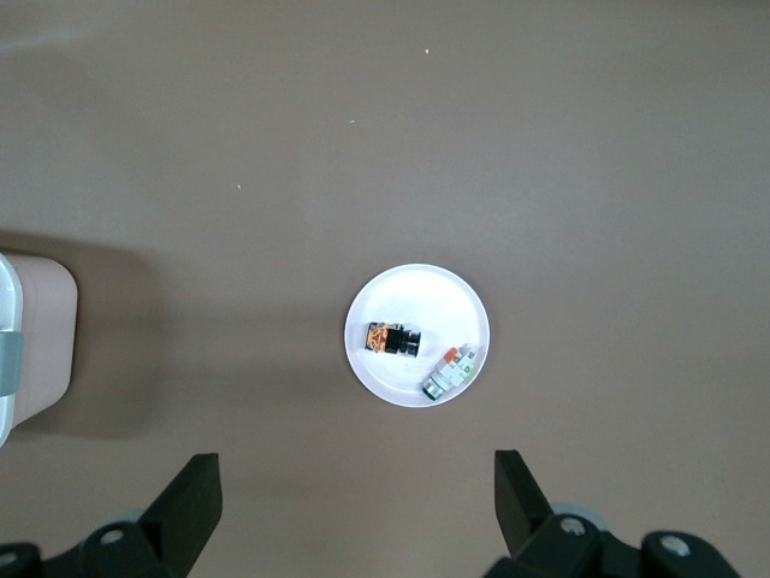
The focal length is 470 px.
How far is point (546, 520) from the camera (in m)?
0.11
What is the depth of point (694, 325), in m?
0.61
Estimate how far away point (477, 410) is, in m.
0.62
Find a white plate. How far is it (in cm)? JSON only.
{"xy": [415, 295], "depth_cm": 60.2}
